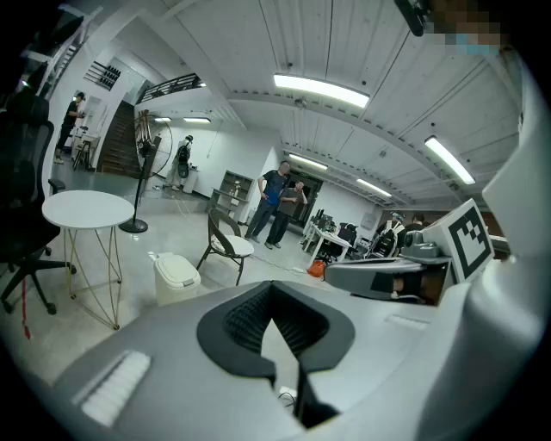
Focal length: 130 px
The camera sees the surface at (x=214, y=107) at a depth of 265 cm.
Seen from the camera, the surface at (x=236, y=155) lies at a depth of 338 cm.
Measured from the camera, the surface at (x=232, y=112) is 248 cm away.
